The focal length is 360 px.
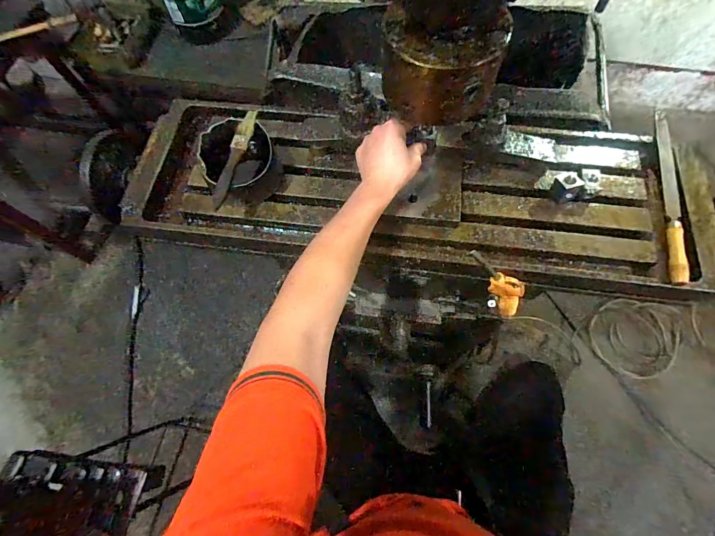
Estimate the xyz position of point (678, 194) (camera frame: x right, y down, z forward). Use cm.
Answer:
(43.2, -9.9, 49.0)

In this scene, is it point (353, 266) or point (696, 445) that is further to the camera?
point (696, 445)

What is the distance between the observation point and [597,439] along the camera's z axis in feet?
3.952

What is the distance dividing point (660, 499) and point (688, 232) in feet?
3.754

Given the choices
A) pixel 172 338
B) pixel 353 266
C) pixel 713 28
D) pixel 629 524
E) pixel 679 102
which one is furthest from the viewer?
pixel 679 102

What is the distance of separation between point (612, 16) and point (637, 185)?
1340 millimetres

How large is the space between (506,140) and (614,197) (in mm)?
182

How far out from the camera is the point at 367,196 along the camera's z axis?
40.9 cm

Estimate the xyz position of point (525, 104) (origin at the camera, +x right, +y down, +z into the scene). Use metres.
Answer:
(0.257, -0.251, 0.556)

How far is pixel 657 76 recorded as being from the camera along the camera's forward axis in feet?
5.105

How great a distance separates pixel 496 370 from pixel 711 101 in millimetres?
1898

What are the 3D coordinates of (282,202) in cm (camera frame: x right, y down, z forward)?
(-10.9, -9.6, 52.8)

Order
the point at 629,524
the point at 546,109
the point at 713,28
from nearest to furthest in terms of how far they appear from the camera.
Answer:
the point at 546,109, the point at 629,524, the point at 713,28

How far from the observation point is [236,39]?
1.347 m

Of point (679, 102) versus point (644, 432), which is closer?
point (644, 432)

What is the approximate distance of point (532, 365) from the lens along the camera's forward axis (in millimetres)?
638

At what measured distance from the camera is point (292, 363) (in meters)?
0.286

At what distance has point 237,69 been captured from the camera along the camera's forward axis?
138.2 cm

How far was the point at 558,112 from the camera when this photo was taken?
1.824ft

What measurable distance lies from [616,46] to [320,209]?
1682mm

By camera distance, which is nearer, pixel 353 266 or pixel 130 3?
pixel 353 266

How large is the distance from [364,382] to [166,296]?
339mm

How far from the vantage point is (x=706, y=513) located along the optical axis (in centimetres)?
111.1
